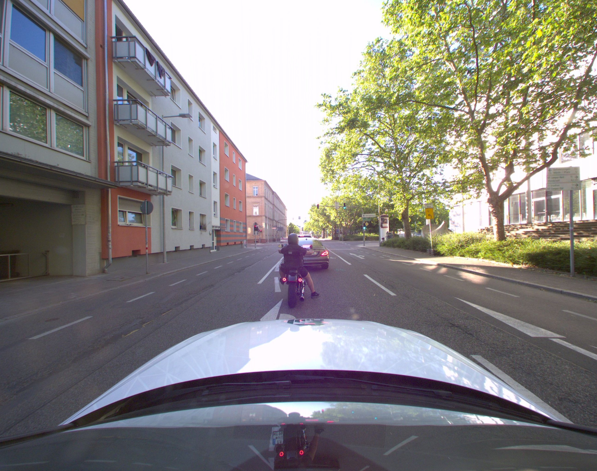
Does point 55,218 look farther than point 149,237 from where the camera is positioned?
No

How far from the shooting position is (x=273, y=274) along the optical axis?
8.87 metres

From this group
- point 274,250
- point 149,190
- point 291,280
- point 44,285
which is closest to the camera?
point 291,280

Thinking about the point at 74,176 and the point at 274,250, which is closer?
the point at 74,176

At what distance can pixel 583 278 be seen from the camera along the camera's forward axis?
22.3 feet

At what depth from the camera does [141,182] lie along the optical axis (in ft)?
33.4

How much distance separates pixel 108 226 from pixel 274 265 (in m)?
7.44

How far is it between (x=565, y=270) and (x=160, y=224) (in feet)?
59.8

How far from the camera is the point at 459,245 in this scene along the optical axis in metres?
13.0

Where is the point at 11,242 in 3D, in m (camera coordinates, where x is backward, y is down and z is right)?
(-9.10, 0.35, -11.87)

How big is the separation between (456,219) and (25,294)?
132 ft

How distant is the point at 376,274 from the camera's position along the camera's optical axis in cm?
860

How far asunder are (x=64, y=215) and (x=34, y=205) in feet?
4.27

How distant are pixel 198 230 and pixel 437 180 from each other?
21346 millimetres

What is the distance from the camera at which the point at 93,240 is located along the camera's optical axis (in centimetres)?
915

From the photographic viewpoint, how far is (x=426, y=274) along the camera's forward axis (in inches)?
342

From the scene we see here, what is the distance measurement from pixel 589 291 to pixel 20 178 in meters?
16.3

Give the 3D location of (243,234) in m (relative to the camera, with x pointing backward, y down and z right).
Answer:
(-30.04, 0.06, -8.00)

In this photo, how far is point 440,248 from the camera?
46.6 ft

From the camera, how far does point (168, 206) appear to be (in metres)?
13.9

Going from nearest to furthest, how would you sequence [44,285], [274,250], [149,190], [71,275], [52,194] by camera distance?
1. [44,285]
2. [52,194]
3. [71,275]
4. [149,190]
5. [274,250]

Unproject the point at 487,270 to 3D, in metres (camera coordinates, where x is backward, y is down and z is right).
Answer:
(-8.88, 1.42, 7.34)

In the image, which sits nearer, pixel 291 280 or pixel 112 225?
pixel 291 280
